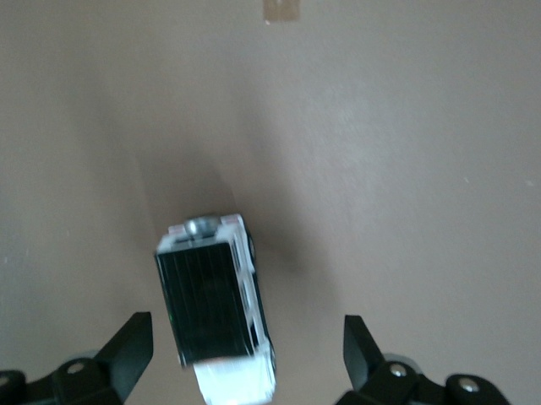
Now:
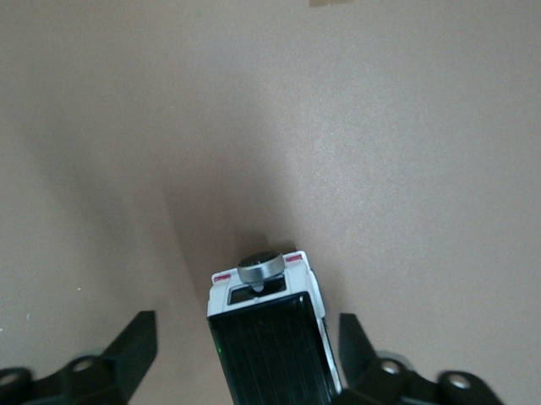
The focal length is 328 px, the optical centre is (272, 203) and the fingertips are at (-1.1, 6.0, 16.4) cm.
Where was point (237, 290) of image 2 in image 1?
[181, 238]
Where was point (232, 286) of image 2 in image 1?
[179, 235]
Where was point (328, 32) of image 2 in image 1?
[289, 40]
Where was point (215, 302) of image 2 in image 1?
[163, 245]
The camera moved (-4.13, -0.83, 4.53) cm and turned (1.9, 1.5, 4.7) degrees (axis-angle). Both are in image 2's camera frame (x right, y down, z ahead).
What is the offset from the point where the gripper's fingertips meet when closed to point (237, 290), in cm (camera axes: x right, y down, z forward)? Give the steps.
Same point in image 1: (181, 238)
Lens distortion: small
With the camera's turn undone = (181, 238) rotated by (-1.9, -1.5, -4.7) degrees = (175, 257)
Disparity in x = 175 - 237 = -62 px
Pixels from centre = 175 - 272 = -97 px
Depth = (focal length × move right - pixels from centre × move ahead) / disparity = (328 × (-4.13) - (-97) × 4.53) / (-62) = (-1354.64 - (-439.41)) / (-62) = -915.23 / (-62) = 14.8 cm
Right of the camera = (x - centre x) × depth / focal length = (237 - 272) × 14.8 / 328 = -1.6 cm
Down from the camera = (y - centre y) × depth / focal length = (290 - 203) × 14.8 / 328 = 3.9 cm
Offset = (right, down, depth) - fingertips = (-1.6, 3.9, 14.8) - (-1.1, 6.0, 16.4) = (-0.5, -2.1, -1.6) cm
If I closed now, would that point be between the fingertips? no
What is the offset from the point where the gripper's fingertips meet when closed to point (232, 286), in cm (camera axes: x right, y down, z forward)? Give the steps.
Same point in image 1: (179, 235)
Lens distortion: small
With the camera's turn undone = (179, 235) rotated by (-1.9, -1.5, -4.7) degrees = (173, 254)
Disparity in x = 173 - 232 = -59 px
Pixels from centre = 173 - 272 = -99 px
Depth = (focal length × move right - pixels from centre × move ahead) / disparity = (328 × (-4.13) - (-99) × 4.53) / (-59) = (-1354.64 - (-448.47)) / (-59) = -906.17 / (-59) = 15.4 cm
Right of the camera = (x - centre x) × depth / focal length = (232 - 272) × 15.4 / 328 = -1.9 cm
Down from the camera = (y - centre y) × depth / focal length = (286 - 203) × 15.4 / 328 = 3.9 cm
Offset = (right, down, depth) - fingertips = (-1.9, 3.9, 15.4) - (-1.1, 6.0, 16.4) = (-0.8, -2.1, -1.0) cm
If I closed now, would that point be between the fingertips? no
